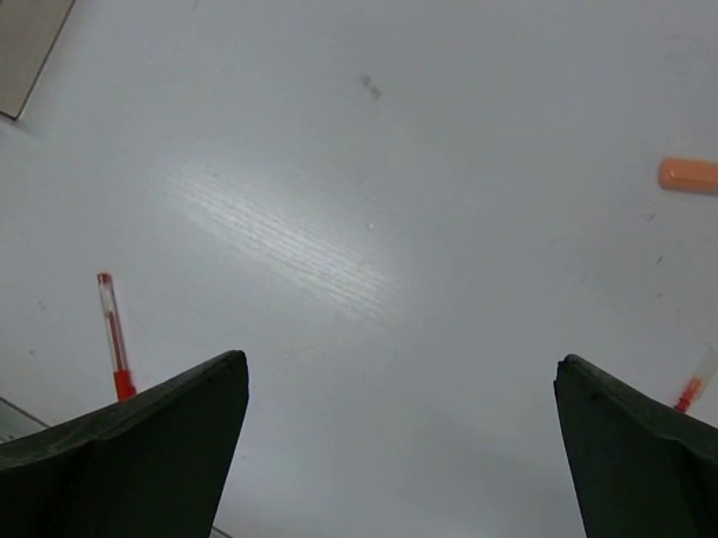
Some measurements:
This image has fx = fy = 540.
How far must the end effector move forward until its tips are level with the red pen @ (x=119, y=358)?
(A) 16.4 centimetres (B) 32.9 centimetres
A
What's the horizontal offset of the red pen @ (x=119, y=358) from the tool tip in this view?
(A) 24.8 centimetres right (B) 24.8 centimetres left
B
